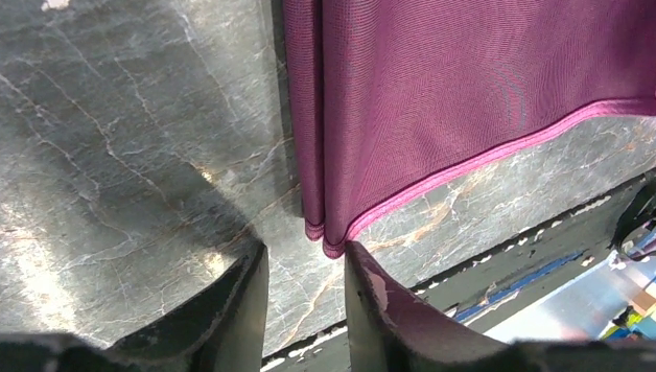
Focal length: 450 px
**How much is the distance from the spot at <153, 128> to the spot at <50, 118> in centimeters?**
2.1

**I need the depth offset of the spot at <334, 224> relative to the spot at <364, 277>, please. (Unit: centimeters)**
3.2

**I'm wondering how far the spot at <567, 82> is from the spot at <611, 108>. (Unit: centimeters)**
3.8

**Which lies at a shorter distance from the camera: the spot at <611, 108> or the spot at <452, 96>?**
spot at <452, 96>

**how far away is the spot at <50, 118> from the camera in this shot
(Unit: centimeters)**
8.7

